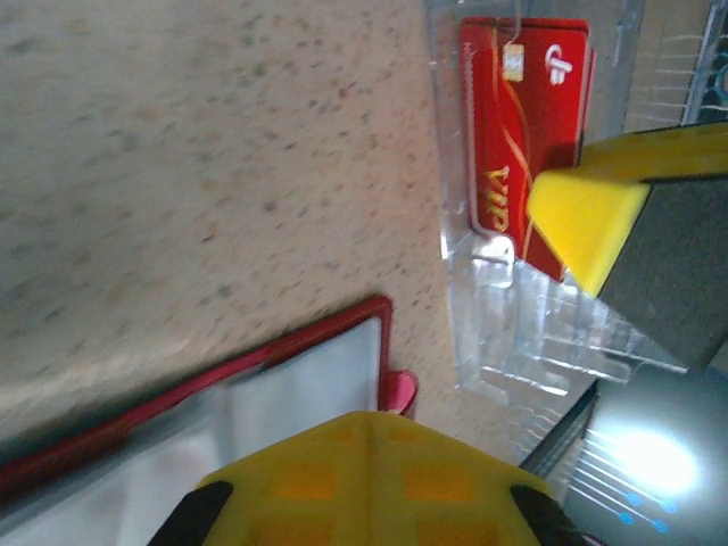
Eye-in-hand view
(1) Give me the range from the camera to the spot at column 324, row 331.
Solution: From where the picture was taken, the spot at column 324, row 331 is about 0.151 m away.
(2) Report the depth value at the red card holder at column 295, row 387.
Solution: From the lens, the red card holder at column 295, row 387 is about 0.143 m away.
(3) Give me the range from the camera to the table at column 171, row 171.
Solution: The z-distance from the camera to the table at column 171, row 171 is 0.101 m.
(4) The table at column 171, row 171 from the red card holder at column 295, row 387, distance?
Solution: The distance separating the table at column 171, row 171 and the red card holder at column 295, row 387 is roughly 0.076 m.
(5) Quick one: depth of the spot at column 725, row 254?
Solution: In camera coordinates, the spot at column 725, row 254 has a depth of 0.108 m.
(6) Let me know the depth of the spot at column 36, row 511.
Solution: The range from the camera to the spot at column 36, row 511 is 0.091 m.
